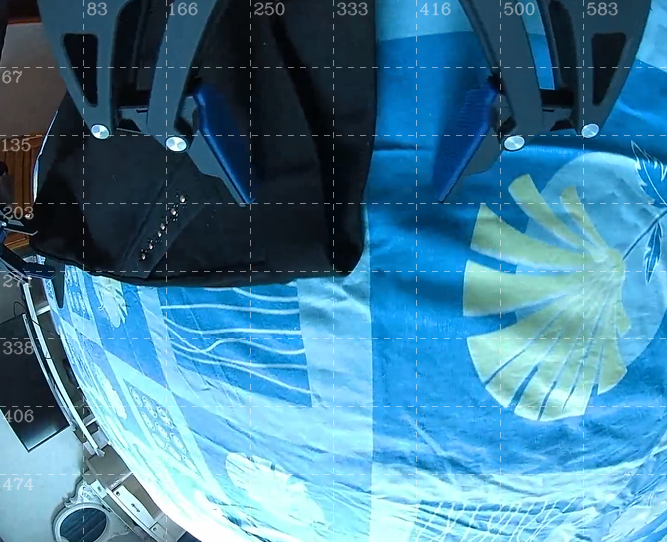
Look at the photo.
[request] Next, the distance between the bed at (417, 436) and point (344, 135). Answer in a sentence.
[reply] The actual distance between the bed at (417, 436) and point (344, 135) is close to 163 mm.
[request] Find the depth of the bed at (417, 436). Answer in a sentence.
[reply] In this image, the depth of the bed at (417, 436) is roughly 142 mm.
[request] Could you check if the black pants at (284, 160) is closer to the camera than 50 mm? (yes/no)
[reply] no
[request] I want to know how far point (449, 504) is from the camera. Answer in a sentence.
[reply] The picture puts point (449, 504) at a depth of 147 mm.
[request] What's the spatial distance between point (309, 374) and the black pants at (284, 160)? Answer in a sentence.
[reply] Measured point to point, point (309, 374) and the black pants at (284, 160) are 116 mm apart.
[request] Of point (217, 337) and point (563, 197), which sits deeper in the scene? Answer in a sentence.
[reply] Ranking point (217, 337) and point (563, 197) by depth, the farther comes out as point (217, 337).
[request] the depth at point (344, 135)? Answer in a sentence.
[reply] Looking through the camera, point (344, 135) is about 117 mm away.
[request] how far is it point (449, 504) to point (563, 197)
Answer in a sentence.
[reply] Point (449, 504) and point (563, 197) sit about 211 mm from each other.
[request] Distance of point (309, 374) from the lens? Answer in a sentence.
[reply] Point (309, 374) has a depth from the camera of 160 mm.
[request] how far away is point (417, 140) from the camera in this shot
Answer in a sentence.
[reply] The camera sees point (417, 140) at a depth of 106 mm.
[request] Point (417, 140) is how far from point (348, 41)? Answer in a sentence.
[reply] The straight-line distance between point (348, 41) and point (417, 140) is 57 mm.
